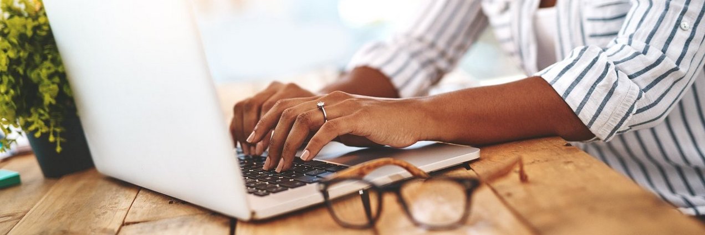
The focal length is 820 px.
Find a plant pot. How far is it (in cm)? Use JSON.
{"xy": [69, 151], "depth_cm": 102.2}
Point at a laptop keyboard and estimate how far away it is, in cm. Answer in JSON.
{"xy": [283, 178], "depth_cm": 76.3}
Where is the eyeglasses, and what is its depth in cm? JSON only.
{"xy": [409, 193], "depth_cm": 69.7}
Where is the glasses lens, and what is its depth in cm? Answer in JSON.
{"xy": [435, 201], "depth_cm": 67.2}
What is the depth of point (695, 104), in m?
0.976
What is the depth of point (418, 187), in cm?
70.5
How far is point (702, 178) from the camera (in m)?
0.981
